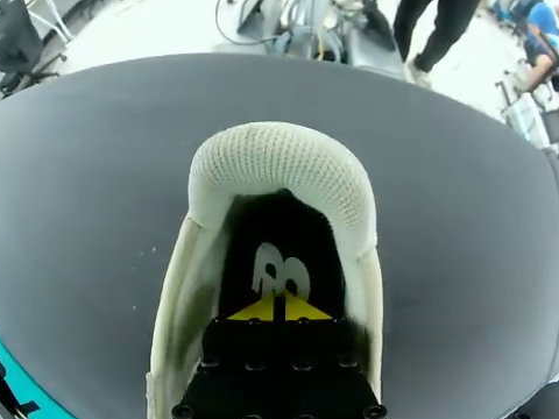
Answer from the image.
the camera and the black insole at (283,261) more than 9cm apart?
Yes
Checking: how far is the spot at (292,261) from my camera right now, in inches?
Around 4.8in
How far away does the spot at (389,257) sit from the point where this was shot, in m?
Around 0.158m
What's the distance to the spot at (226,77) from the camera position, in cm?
Around 19.6cm
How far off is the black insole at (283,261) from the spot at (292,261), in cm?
Around 0.5cm
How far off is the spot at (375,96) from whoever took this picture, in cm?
Around 19.4cm
